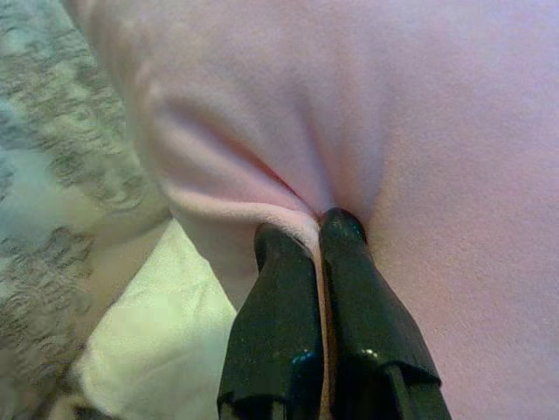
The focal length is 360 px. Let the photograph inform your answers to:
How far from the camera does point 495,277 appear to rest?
8.0 cm

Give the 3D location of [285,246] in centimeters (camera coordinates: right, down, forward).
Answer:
(0.1, 0.8, 8.2)

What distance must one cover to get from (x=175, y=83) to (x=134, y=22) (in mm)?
26

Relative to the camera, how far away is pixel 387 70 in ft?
0.269

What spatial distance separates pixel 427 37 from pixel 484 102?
20 mm

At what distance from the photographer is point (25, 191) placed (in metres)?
0.266

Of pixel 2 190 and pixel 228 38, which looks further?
pixel 2 190

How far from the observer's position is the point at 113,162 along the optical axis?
0.354 metres

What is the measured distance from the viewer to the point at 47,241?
27.6 centimetres

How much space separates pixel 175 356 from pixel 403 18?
0.963 feet

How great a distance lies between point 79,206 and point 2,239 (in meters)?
0.071

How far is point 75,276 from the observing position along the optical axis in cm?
29.8

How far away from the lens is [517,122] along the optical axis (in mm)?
82

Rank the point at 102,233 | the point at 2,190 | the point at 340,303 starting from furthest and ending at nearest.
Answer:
the point at 102,233 → the point at 2,190 → the point at 340,303

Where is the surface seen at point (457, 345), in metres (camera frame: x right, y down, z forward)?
(0.039, 0.030, 0.079)

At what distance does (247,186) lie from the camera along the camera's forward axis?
0.097m

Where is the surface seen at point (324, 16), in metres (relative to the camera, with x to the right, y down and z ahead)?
(0.010, -0.046, 0.082)

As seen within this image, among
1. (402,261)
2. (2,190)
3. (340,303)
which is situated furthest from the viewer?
(2,190)

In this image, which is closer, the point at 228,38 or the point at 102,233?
the point at 228,38

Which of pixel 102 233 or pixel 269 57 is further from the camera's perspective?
pixel 102 233

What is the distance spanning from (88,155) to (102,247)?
85 mm

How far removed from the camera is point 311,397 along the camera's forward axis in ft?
0.199

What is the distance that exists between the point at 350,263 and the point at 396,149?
3.2 cm
